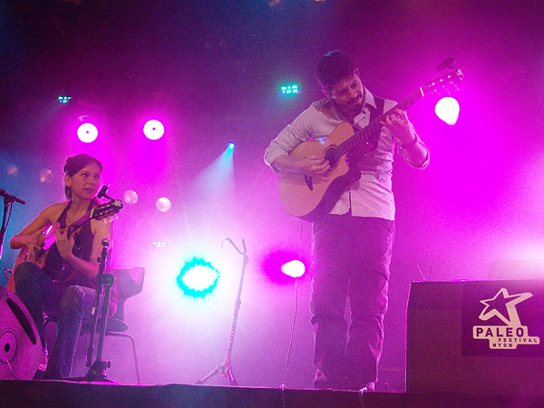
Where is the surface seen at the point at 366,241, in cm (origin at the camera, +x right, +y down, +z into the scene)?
(53, 21, 253)

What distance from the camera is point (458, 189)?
4.75m

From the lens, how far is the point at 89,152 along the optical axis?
616 cm

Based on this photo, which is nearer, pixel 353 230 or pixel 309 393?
pixel 309 393

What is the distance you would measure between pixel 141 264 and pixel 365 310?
3973mm

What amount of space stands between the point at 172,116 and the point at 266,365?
11.1ft

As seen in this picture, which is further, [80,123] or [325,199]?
[80,123]

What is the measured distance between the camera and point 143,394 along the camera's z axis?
1.55 meters

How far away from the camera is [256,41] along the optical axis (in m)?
5.37

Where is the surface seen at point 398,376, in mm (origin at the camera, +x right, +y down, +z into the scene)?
(1294, 1767, 4625)

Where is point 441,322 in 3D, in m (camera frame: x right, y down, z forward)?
(0.54, 0.38, 1.44)

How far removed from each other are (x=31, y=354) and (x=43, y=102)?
4.75 meters

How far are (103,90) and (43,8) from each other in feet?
3.87

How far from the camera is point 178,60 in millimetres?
5688

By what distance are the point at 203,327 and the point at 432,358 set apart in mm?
4205

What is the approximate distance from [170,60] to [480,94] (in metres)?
3.65

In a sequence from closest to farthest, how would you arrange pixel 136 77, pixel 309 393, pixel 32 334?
pixel 309 393
pixel 32 334
pixel 136 77

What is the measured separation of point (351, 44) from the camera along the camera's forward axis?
16.8 ft

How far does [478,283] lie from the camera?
144 centimetres

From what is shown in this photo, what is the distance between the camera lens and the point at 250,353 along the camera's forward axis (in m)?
5.13

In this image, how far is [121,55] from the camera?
18.6ft

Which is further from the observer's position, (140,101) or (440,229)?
(140,101)

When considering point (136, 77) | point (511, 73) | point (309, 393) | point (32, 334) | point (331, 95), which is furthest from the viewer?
point (136, 77)
